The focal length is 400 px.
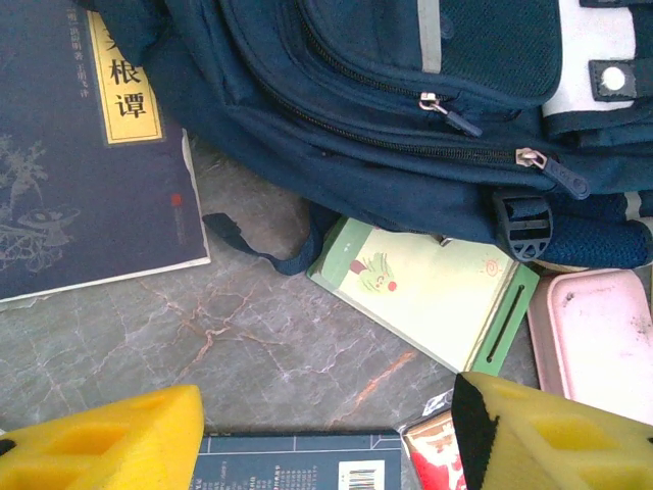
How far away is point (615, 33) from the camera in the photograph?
240mm

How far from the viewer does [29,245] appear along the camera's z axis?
0.706 ft

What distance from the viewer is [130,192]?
0.751 feet

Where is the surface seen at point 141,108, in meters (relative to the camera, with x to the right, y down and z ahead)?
(-0.107, -0.081, 0.237)

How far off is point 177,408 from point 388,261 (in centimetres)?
19.5

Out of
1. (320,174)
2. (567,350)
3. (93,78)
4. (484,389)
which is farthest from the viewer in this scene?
(567,350)

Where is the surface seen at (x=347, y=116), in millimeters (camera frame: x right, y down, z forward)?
(13, -62, 194)

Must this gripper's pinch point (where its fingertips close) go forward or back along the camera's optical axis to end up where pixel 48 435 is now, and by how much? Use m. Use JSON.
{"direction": "back", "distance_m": 0.026}

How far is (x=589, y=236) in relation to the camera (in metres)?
0.226

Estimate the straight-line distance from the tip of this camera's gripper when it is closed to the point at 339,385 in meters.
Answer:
0.172

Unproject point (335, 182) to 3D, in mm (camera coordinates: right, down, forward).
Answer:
(7, -33, 205)

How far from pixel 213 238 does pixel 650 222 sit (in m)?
0.269

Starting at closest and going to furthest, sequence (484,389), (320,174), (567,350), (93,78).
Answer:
(484,389), (320,174), (93,78), (567,350)

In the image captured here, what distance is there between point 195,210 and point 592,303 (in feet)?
0.910

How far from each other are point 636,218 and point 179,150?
0.280 meters

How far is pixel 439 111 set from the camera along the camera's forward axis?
19.4cm

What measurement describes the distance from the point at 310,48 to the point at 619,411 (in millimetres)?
310

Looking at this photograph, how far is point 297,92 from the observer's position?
18.9 centimetres

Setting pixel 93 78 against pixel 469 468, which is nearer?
pixel 469 468

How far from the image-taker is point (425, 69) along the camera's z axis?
0.588 feet

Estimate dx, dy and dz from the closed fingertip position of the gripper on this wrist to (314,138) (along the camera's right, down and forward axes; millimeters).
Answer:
(-5, -87, 103)

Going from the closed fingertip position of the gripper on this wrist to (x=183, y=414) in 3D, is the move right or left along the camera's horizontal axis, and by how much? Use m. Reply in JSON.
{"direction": "left", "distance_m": 0.030}

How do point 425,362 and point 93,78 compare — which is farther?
point 425,362

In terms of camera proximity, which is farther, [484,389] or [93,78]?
[93,78]

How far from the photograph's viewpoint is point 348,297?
25.8 centimetres

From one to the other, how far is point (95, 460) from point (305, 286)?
202mm

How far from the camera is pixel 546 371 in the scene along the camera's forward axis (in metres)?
0.288
